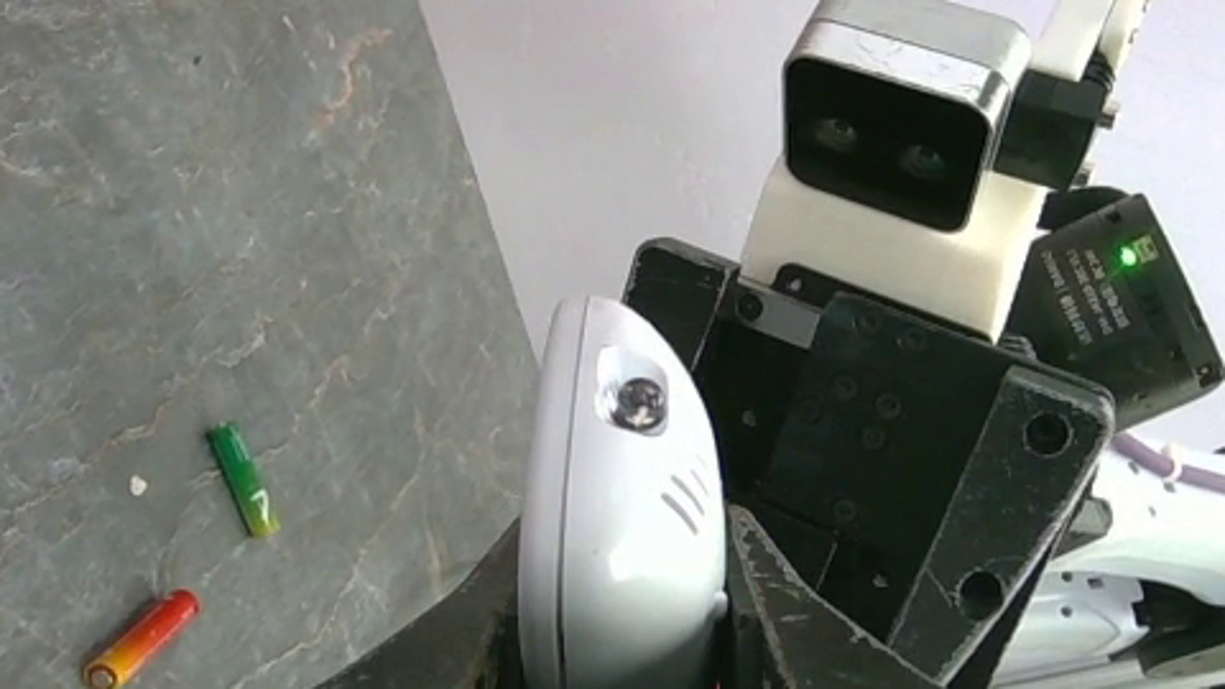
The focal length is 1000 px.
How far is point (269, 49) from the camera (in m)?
0.475
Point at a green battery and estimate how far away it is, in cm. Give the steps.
Pixel: (228, 442)
Opposite edges: (220, 428), (268, 535)
Size in the image = √((268 - 220)² + (535 - 428)²) = 117 px
Real size ≈ 4.3 cm
Distance = focal length × real size / size in the image = 1000 × 4.3 / 117 = 36.8 cm
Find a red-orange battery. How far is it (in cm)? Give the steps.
Pixel: (159, 626)
Opposite edges: (89, 687), (195, 594)
Size in the image = √((195 - 89)² + (687 - 594)²) = 141 px
Real size ≈ 4.2 cm
Distance = focal length × real size / size in the image = 1000 × 4.2 / 141 = 29.8 cm
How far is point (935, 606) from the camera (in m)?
0.190
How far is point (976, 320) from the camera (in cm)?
21.3
